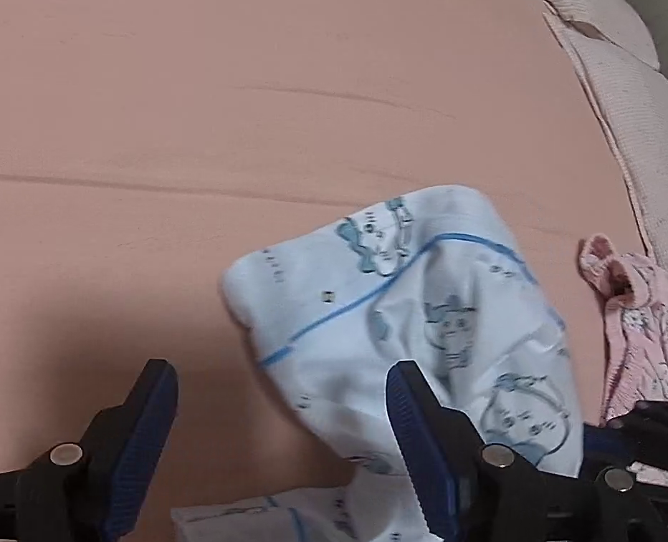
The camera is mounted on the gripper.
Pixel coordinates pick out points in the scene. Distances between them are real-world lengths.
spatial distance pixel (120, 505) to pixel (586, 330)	317 mm.
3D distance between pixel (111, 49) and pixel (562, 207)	326 mm.
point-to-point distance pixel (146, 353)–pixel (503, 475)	111 mm.
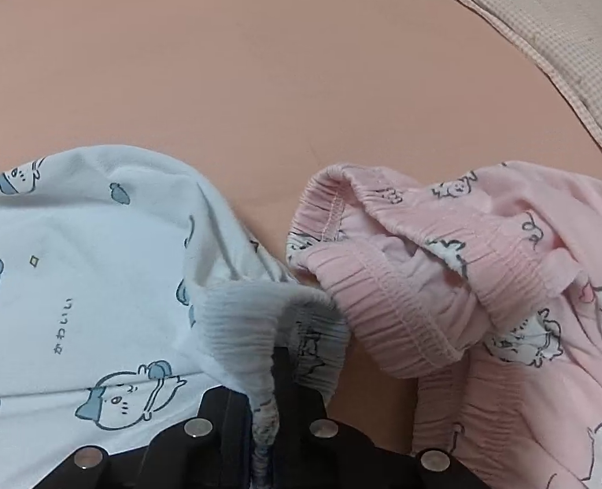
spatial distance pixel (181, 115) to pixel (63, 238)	93 mm.
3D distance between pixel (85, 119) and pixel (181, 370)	162 mm.
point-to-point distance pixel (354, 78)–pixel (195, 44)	111 mm.
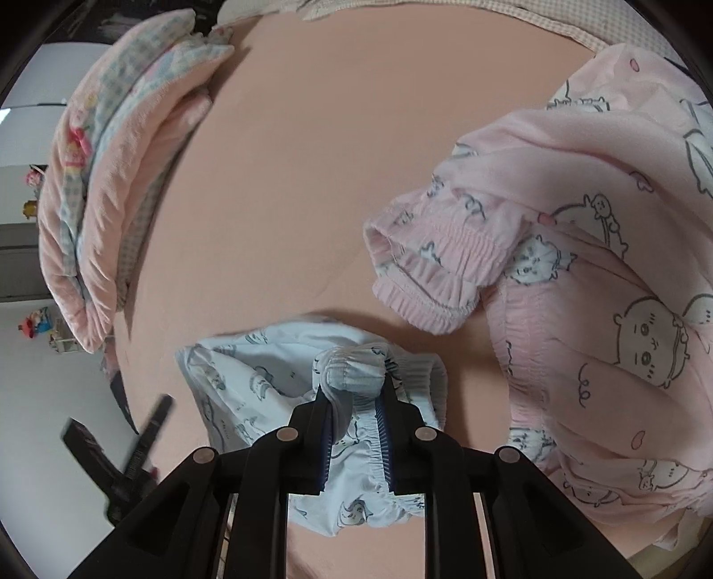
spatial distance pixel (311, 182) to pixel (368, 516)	288 mm.
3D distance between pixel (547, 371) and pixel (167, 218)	660 mm.
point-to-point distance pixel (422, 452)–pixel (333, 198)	198 mm.
